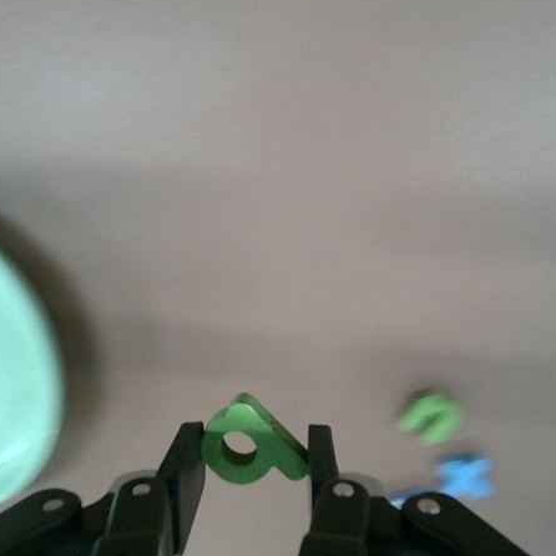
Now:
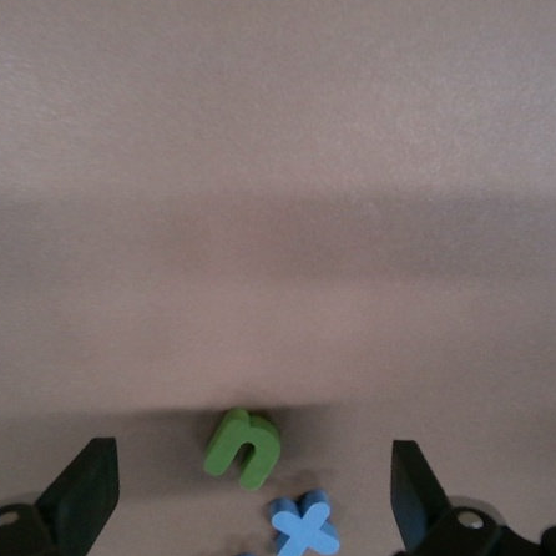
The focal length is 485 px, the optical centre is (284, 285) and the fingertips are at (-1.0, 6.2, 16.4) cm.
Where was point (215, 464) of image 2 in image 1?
[406, 423]
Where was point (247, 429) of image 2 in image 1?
[438, 403]
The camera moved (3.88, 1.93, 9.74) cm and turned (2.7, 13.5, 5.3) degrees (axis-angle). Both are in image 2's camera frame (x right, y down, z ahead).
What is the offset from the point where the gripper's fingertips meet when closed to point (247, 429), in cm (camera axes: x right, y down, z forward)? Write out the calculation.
In image 1: (438, 403)
Lens distortion: small
Corrected for the turn = (438, 403) rotated by (-2.7, -13.5, -5.3) degrees = (331, 412)
Disparity in x = 331 - 247 = 84 px
Pixels from centre = 331 - 284 = 47 px
Depth = (focal length * move right - pixels from centre * move ahead) / disparity = (485 * 3.88 - 47 * 9.74) / 84 = (1881.8 - 457.78) / 84 = 1424.02 / 84 = 17.0 cm
Right of the camera = (x - centre x) * depth / focal length = (247 - 284) * 17.0 / 485 = -1.3 cm
Down from the camera = (y - centre y) * depth / focal length = (429 - 285) * 17.0 / 485 = 5.0 cm
From the fingertips = (right, down, depth) - fingertips = (-1.3, 5.0, 17.0) - (-1.0, 6.2, 16.4) = (-0.3, -1.2, 0.6) cm
Would the fingertips close on that exact spot? maybe
